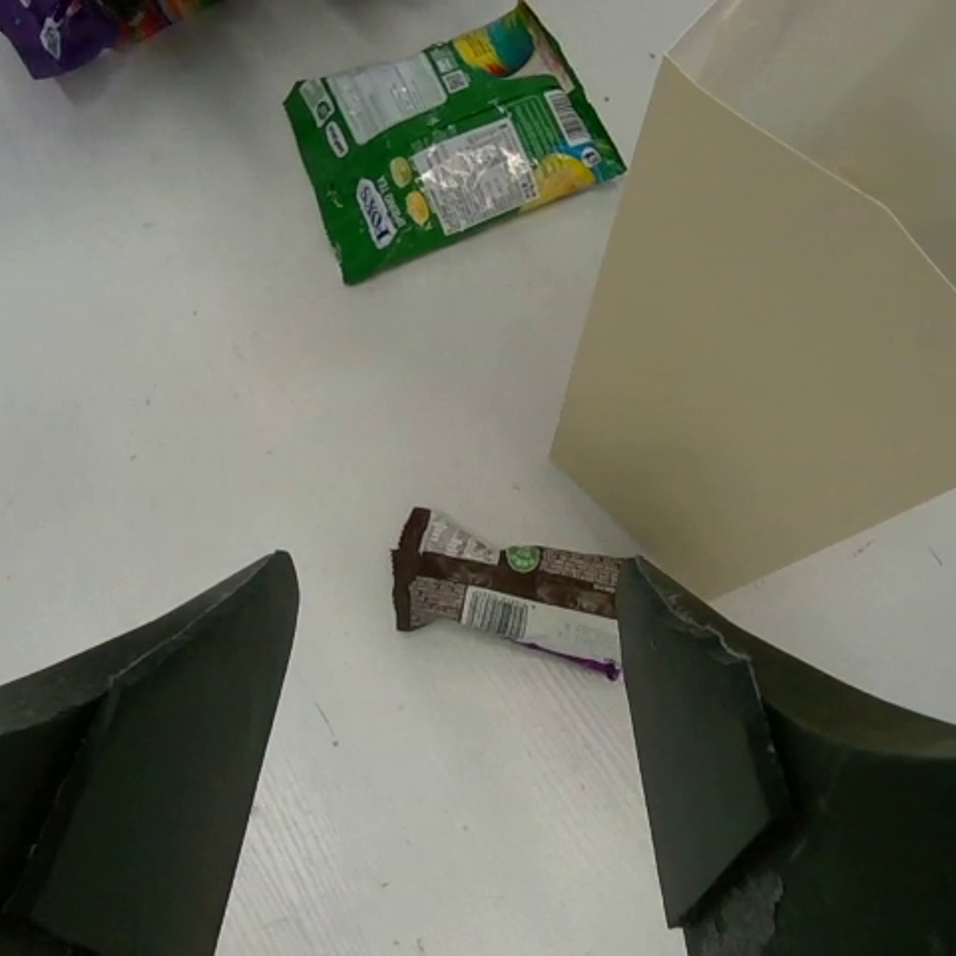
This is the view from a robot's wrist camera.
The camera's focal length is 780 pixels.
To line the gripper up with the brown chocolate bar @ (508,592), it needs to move 0.6 inches right.
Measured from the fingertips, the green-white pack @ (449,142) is 14.1 inches away.
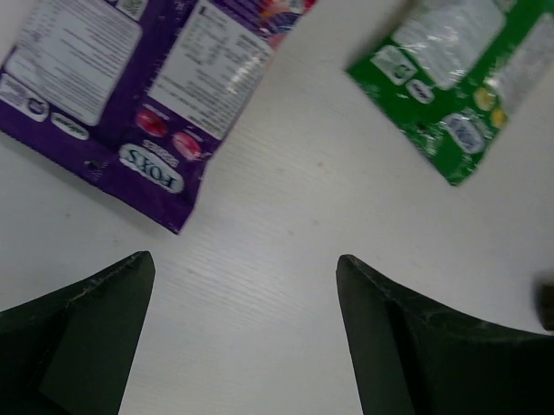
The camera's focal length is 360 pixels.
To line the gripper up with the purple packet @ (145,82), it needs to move 2.3 inches left.
